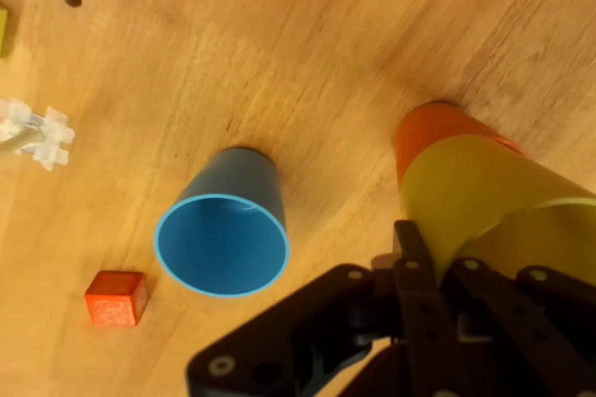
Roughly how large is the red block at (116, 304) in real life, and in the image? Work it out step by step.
Real size: about 4.6 cm
Endpoints: (116, 325), (117, 270)
Size in pixels = sqrt((117 - 116)^2 + (325 - 270)^2) = 55 px
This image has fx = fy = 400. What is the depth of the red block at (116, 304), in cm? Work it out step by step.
Depth = focal length * real size / size in pixels = 400 * 4.6 / 55 = 33.5 cm
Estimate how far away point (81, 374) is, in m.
0.420
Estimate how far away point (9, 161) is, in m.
0.288
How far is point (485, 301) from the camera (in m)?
0.103
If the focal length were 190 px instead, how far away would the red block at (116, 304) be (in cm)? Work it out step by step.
Depth = focal length * real size / size in pixels = 190 * 4.6 / 55 = 15.9 cm
